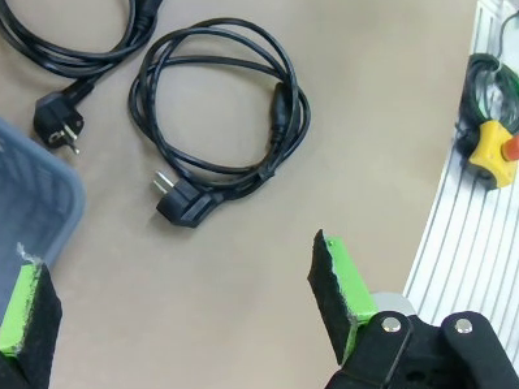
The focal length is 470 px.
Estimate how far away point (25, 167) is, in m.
0.298
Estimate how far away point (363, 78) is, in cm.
47.2
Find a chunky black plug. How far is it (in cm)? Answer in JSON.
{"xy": [56, 121], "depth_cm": 35.6}
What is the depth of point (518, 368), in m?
0.583
